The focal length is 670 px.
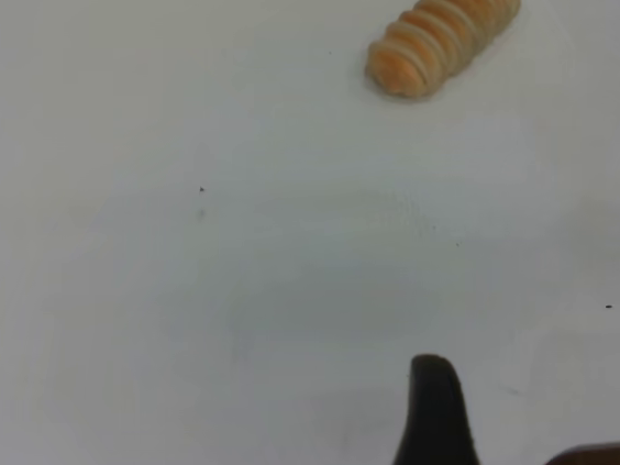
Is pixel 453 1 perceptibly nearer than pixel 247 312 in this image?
No

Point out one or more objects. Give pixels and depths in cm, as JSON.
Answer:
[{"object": "long bread", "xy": [445, 34], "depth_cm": 51.6}]

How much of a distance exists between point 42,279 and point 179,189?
0.371 feet

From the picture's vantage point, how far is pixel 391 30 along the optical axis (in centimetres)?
52.6

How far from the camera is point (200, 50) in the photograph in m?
0.568

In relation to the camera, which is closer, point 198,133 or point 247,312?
point 247,312

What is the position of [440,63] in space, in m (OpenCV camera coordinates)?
(0.099, -0.128, 0.513)

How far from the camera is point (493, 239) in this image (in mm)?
471

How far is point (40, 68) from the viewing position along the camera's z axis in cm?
56.6

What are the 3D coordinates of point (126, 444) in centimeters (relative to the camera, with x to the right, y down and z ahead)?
(-11.2, 13.0, 41.5)

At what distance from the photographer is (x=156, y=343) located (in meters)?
0.446

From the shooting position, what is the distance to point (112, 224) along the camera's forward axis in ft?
1.612

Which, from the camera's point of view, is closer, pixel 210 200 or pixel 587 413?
pixel 587 413

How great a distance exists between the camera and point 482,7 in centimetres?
53.0

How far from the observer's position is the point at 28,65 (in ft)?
1.864

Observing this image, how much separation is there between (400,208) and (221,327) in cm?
15.3

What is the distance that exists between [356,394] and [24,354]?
21.8 cm

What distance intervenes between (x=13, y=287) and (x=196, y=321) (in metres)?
0.130
